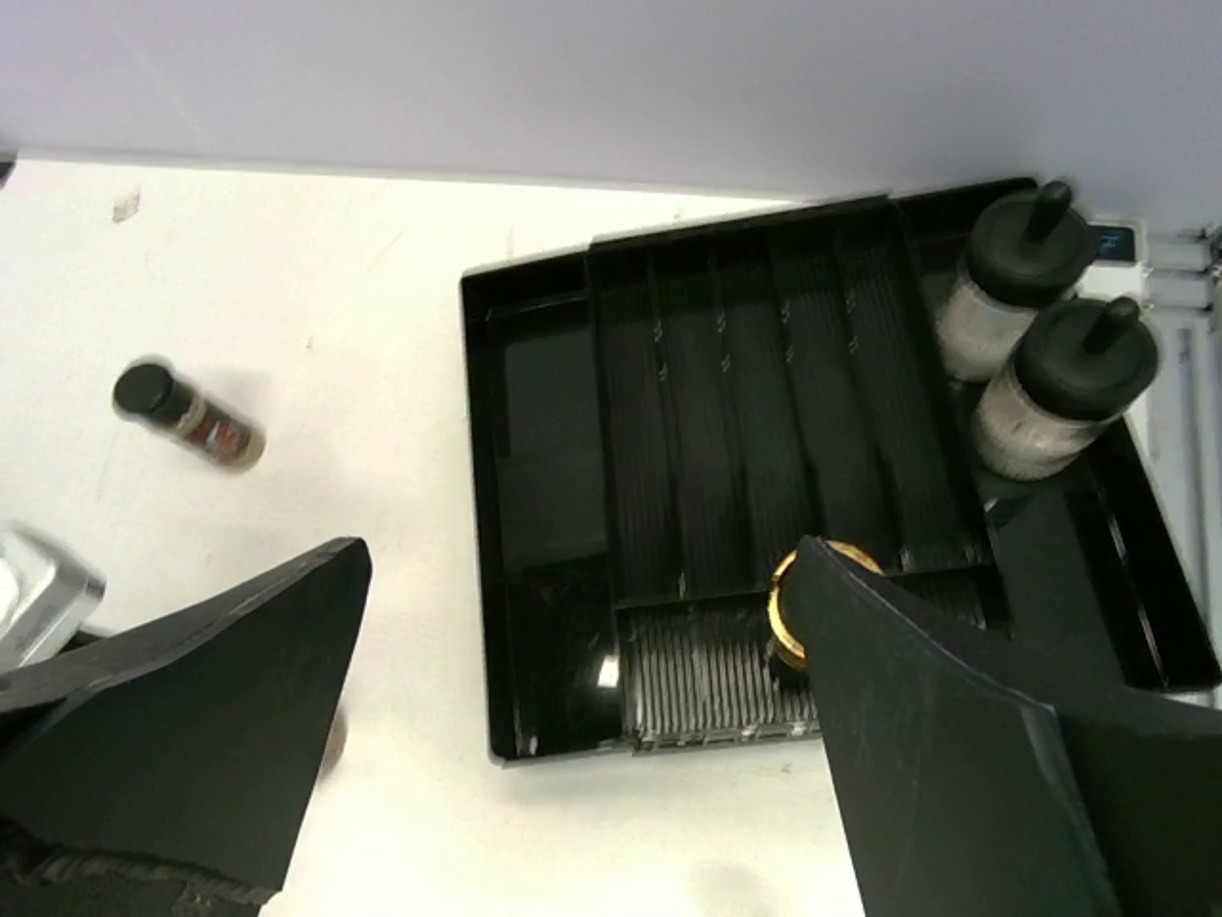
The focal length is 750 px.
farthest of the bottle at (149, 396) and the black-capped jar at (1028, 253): bottle
